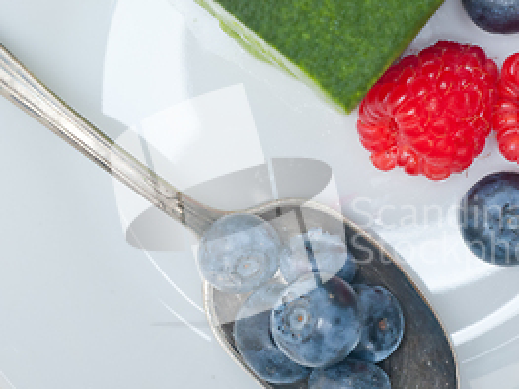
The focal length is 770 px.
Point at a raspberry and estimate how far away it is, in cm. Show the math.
Position in the image: (431, 111)
Endpoints: (371, 162), (490, 60)
Size in the image = √((490 - 371)² + (162 - 60)²) = 157 px
Physical size ≈ 2.5 cm
Depth = focal length · physical size / size in the image = 770 · 2.5 / 157 = 12.3 cm
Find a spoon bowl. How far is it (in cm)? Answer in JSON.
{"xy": [403, 368], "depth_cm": 13.5}
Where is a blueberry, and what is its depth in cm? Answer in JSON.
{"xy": [506, 218], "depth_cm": 12.9}
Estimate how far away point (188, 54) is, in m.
0.140
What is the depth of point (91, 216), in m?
0.140
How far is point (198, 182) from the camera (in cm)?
14.1
